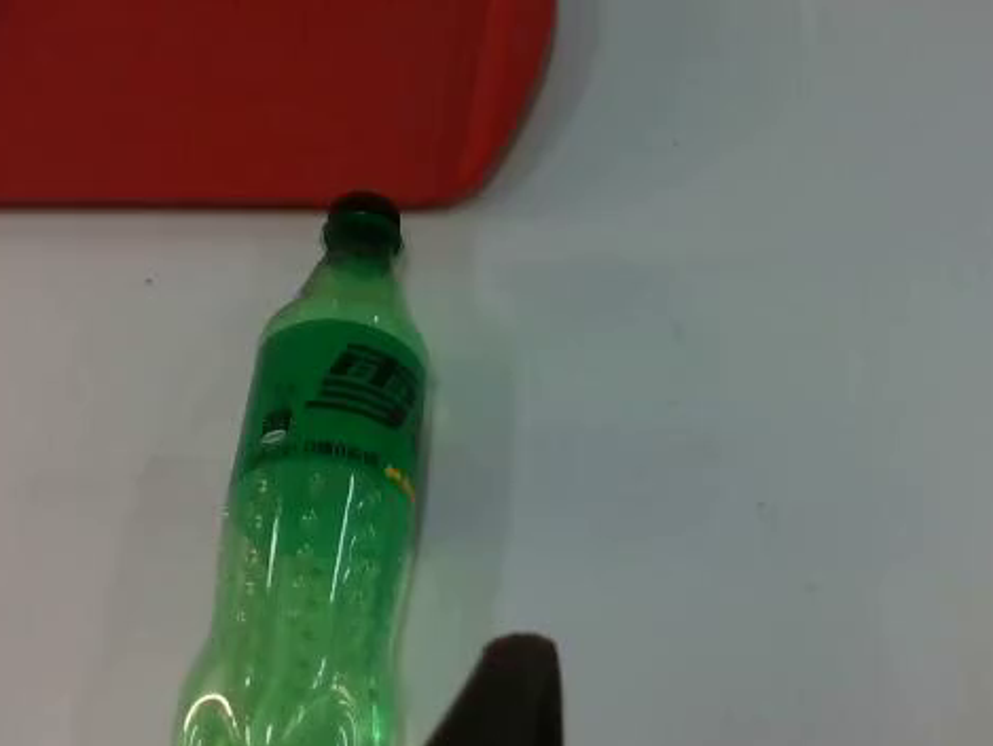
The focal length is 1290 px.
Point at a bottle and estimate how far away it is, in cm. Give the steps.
Pixel: (286, 719)
Edges: (228, 494), (413, 531)
Apparent size = √((413 - 228)² + (531 - 494)²) = 189 px
Real size ≈ 6.0 cm
Distance from the camera = focal length · real size / apparent size = 1290 · 6.0 / 189 = 41.0 cm
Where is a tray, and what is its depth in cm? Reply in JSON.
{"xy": [301, 41], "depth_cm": 64.8}
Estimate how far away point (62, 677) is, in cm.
43.3
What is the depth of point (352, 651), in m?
0.394
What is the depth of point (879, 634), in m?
0.434
